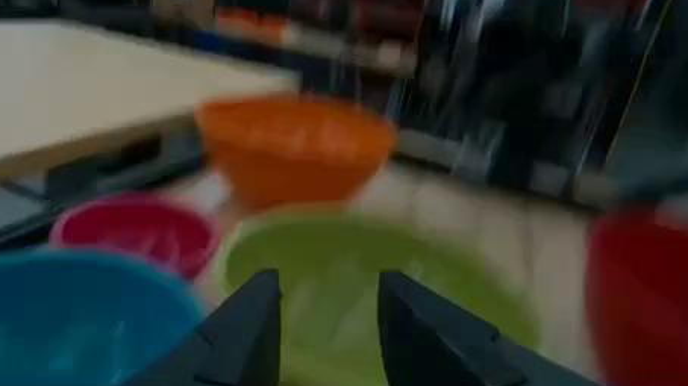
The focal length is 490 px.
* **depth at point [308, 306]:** 0.35 m.
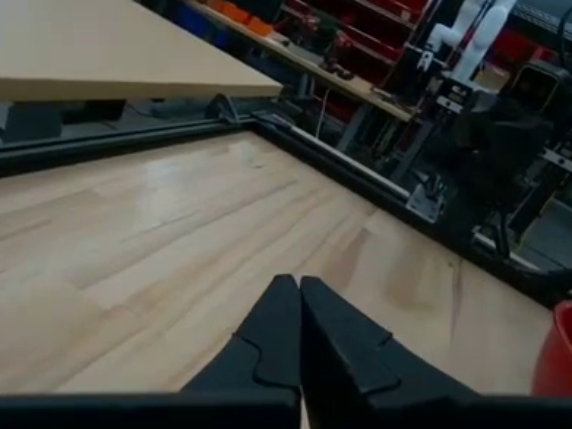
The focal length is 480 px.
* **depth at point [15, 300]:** 0.28 m.
